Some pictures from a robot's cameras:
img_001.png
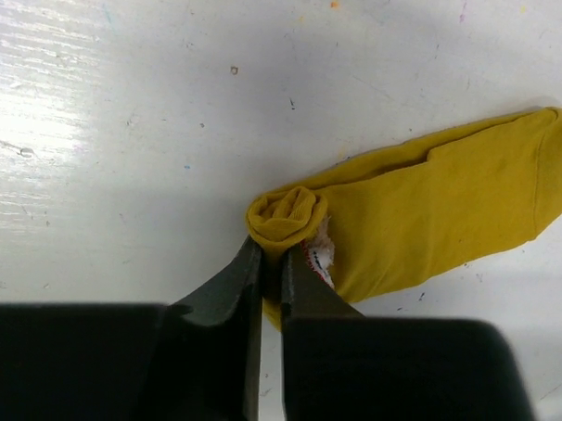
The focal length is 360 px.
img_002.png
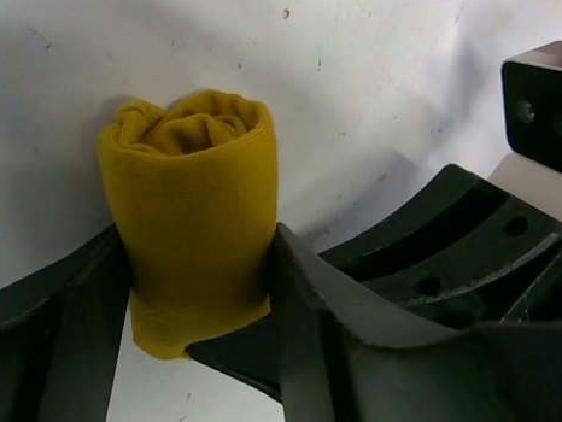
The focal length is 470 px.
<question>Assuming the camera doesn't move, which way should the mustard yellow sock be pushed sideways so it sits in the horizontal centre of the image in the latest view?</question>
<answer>right</answer>
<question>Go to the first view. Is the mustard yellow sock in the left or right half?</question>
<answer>right</answer>
